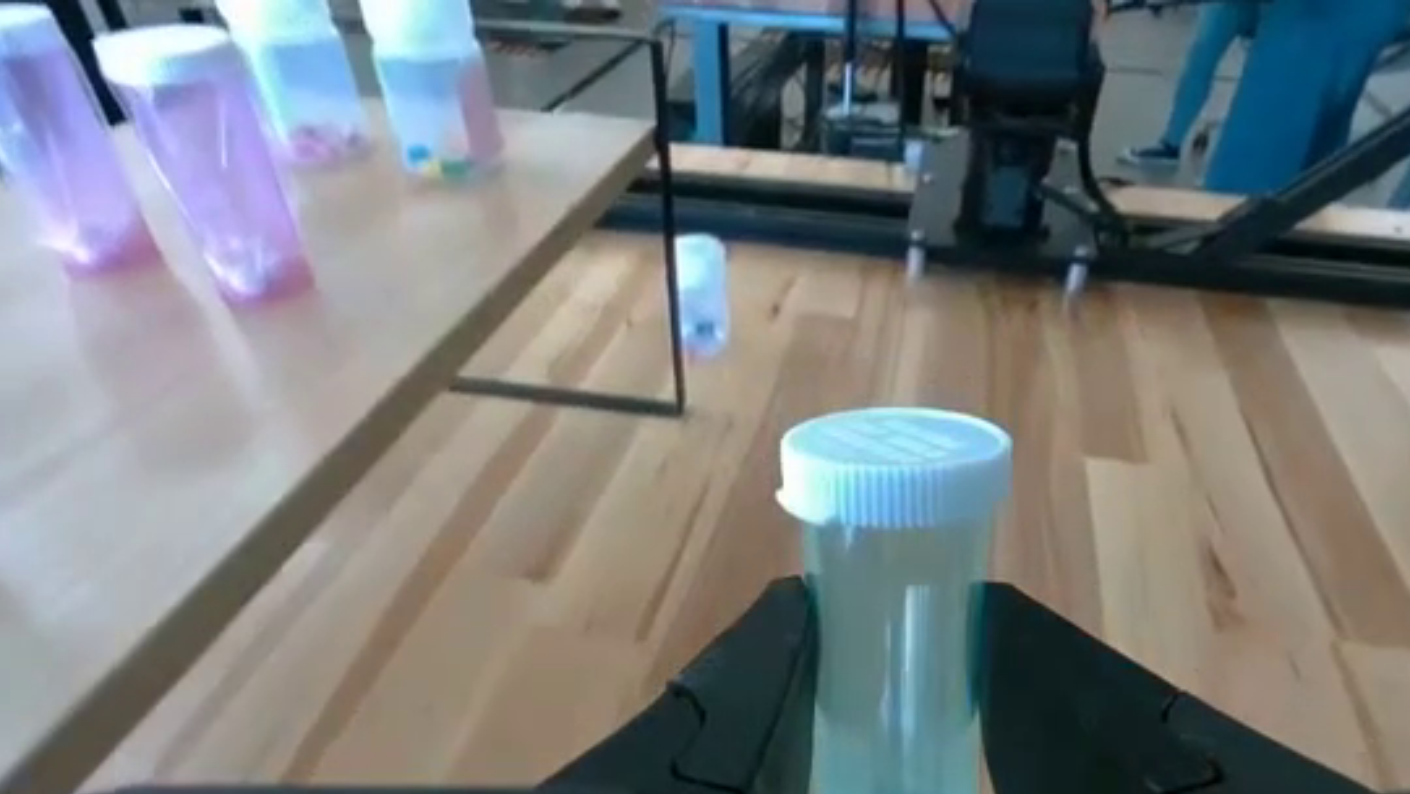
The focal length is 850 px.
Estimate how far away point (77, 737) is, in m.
0.128
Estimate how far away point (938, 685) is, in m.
0.100
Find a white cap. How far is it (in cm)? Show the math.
Pixel: (886, 468)
Opposite edges: (782, 468), (1009, 468)
Span in pixels = 1009 - 782 = 227 px
Physical span ≈ 2.6 cm
Distance = focal length · physical span / span in pixels = 850 · 2.6 / 227 = 9.7 cm
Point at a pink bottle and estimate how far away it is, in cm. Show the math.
Pixel: (173, 66)
Opposite edges: (165, 183), (262, 131)
Span in pixels = √((262 - 165)² + (183 - 131)²) = 110 px
Physical span ≈ 2.5 cm
Distance = focal length · physical span / span in pixels = 850 · 2.5 / 110 = 19.3 cm
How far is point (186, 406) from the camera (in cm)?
18.6
